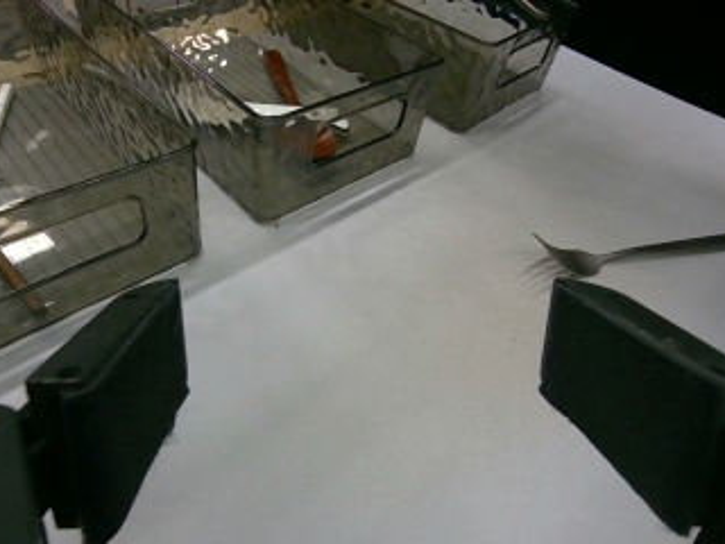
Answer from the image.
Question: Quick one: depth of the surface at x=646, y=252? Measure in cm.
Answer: 35.6

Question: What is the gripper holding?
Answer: Nothing

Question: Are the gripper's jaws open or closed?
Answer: The gripper's jaws are open.

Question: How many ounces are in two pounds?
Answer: 32 ounces

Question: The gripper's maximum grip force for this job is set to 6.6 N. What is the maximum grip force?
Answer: 6.6 N

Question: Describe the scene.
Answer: Three clear, smoky-grey plastic bins stand in a row on a white surface, with a few items inside some of them. A metal fork lies on the surface to the right, and two dark gripper jaws are in the foreground.

